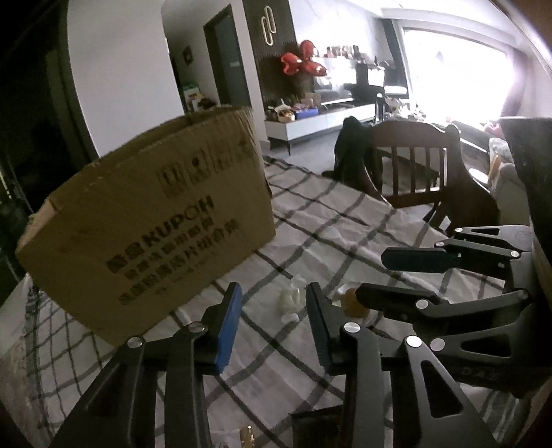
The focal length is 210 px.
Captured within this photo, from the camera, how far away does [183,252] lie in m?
0.170

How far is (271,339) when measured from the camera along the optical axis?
0.163 metres

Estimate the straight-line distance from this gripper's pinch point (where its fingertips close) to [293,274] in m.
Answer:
0.082

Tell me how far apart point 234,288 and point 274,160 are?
0.351 m

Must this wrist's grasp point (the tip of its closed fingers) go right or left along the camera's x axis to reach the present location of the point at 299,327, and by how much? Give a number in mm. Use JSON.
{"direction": "right", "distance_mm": 23}

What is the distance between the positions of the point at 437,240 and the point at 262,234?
0.694ft

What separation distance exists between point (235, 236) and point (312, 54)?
2.866m

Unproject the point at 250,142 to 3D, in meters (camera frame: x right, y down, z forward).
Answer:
(-0.019, -0.077, 0.166)

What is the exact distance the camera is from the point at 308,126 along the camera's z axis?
2143 mm

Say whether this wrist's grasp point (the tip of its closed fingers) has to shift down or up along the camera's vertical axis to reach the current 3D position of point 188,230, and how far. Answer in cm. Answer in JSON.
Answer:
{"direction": "up", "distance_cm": 3.8}

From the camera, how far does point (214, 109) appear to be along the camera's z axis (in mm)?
200

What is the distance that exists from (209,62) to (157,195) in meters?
3.626

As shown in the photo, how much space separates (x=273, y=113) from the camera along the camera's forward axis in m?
2.063

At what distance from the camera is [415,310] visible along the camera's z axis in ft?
0.277

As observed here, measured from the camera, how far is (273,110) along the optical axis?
206.8 cm

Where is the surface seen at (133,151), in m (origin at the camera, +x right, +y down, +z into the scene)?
(-0.175, -0.104, 0.208)

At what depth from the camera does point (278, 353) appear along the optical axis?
0.501ft

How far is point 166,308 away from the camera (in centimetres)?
18.3

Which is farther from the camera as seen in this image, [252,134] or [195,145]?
[252,134]

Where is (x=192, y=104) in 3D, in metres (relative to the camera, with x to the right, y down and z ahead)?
(-1.395, -2.247, 2.964)

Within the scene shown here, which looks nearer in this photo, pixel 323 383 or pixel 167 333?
pixel 323 383

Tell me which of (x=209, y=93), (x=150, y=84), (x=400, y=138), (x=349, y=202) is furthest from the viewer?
(x=209, y=93)

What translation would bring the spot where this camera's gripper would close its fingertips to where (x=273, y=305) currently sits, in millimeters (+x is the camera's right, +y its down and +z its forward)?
(0, 30, 57)

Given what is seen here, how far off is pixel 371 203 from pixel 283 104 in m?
2.247

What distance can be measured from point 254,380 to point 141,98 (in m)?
1.375

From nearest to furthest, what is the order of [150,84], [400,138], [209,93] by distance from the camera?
[400,138] < [150,84] < [209,93]

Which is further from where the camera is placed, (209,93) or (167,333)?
(209,93)
